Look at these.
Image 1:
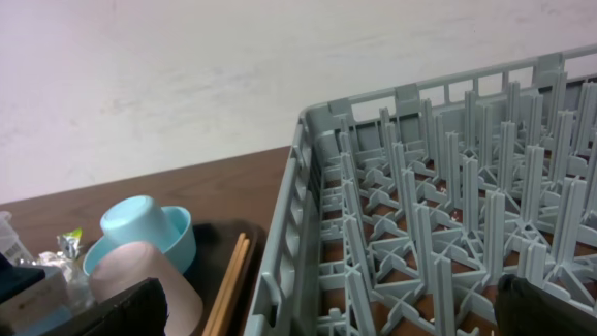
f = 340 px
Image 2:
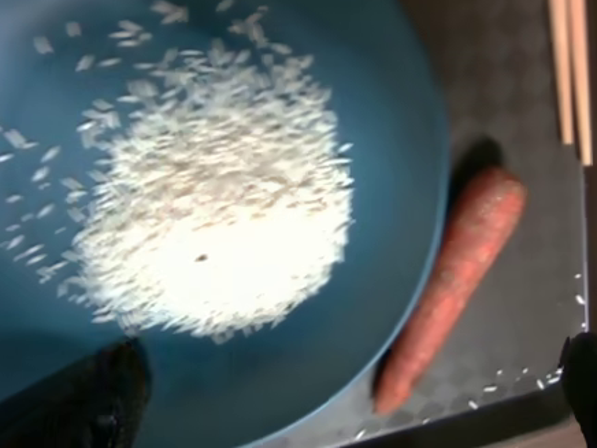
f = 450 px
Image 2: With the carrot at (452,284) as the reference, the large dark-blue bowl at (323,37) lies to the left in the picture.
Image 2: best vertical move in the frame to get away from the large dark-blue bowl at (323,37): down
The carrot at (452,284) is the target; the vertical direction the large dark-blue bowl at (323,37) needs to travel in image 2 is down.
